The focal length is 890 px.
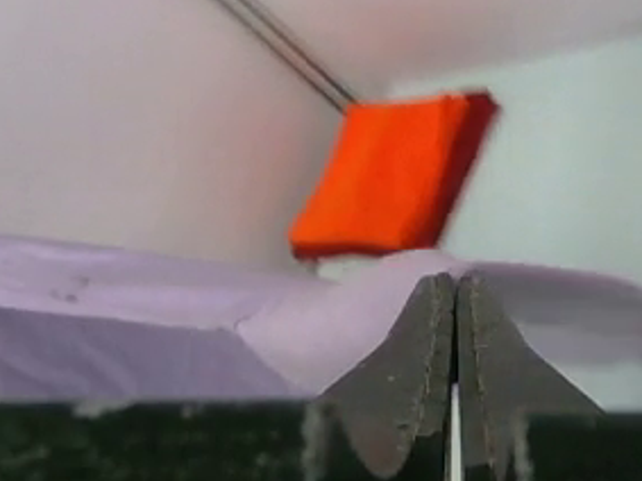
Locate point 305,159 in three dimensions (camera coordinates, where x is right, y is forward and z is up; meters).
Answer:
(-0.018, 1.208, 0.112)

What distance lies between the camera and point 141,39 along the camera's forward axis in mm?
1050

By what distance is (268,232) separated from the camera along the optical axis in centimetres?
116.4

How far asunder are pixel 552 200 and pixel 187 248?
0.45m

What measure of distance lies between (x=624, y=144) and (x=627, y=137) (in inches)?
0.40

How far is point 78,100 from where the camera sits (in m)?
0.99

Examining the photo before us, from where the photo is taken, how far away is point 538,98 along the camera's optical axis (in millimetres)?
1003

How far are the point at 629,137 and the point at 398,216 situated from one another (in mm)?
282

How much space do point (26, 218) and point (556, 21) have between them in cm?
65.0

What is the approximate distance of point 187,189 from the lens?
1.09m

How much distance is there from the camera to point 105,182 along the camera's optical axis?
3.328ft

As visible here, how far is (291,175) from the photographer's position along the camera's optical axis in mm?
1193

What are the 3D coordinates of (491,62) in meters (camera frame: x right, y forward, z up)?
(0.225, 1.102, 0.234)

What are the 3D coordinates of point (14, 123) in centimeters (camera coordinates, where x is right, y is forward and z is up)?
(-31.7, 95.1, 12.4)

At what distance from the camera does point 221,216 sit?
1115 millimetres

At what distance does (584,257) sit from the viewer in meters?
0.84
